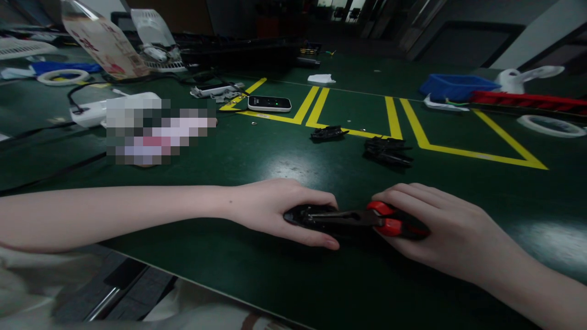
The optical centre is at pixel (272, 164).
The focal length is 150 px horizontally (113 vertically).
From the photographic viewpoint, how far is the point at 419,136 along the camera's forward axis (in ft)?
0.977

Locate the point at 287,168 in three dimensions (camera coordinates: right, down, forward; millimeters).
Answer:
(23, 9, 228)

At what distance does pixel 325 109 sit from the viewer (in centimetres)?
36.3

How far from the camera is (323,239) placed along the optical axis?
126mm

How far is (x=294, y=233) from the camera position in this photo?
0.129m

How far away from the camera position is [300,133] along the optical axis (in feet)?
0.951

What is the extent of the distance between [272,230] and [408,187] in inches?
5.81

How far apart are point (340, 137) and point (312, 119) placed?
91mm

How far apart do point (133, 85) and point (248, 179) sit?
0.531 m

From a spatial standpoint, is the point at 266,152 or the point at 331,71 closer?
the point at 266,152

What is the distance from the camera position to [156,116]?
0.350 m

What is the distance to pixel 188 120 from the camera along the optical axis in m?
0.283

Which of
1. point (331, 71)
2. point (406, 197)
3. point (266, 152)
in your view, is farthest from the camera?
point (331, 71)

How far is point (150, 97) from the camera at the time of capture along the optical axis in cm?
34.2

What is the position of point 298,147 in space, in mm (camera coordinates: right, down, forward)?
(46, -40, 263)

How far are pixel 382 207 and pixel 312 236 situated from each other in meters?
0.079

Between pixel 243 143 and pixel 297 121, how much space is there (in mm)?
143

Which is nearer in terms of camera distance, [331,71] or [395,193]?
[395,193]

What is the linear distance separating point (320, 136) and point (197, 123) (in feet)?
0.785

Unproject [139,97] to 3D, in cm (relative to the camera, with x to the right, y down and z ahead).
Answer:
(-30.0, -19.9, 33.0)

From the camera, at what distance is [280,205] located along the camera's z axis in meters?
0.136

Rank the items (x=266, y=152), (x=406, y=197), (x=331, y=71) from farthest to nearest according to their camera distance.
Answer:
(x=331, y=71), (x=266, y=152), (x=406, y=197)

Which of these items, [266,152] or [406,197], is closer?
[406,197]
